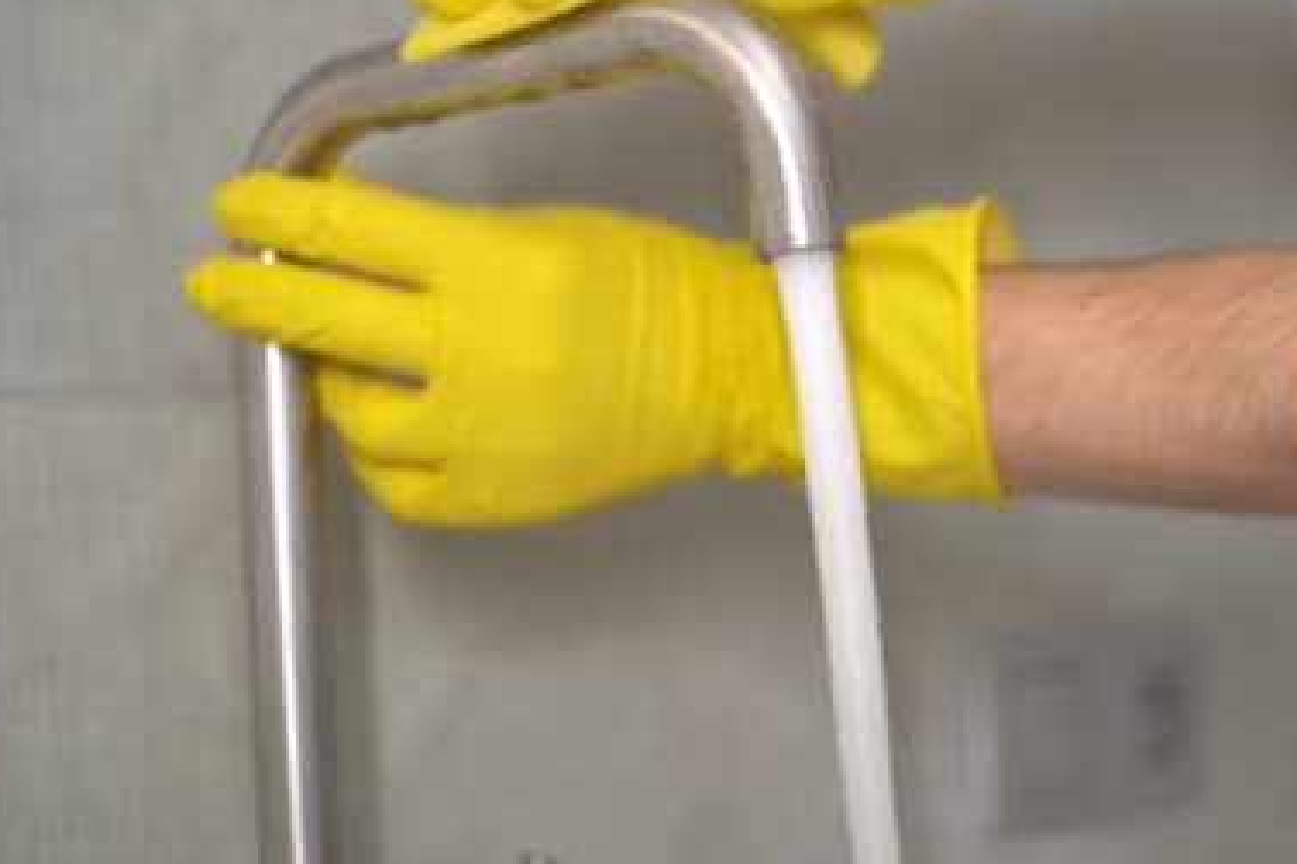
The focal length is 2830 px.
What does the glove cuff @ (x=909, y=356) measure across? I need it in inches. Somewhere near 4.2 in.
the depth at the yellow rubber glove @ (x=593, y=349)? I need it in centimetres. The yellow rubber glove @ (x=593, y=349) sits about 103.0 cm away.
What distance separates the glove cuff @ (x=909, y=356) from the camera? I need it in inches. 41.7 in or so.
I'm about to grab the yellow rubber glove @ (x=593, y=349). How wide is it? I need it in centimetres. Somewhere near 10.8 cm.
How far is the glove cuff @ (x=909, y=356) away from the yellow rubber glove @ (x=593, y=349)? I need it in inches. They're about 4.7 in apart.
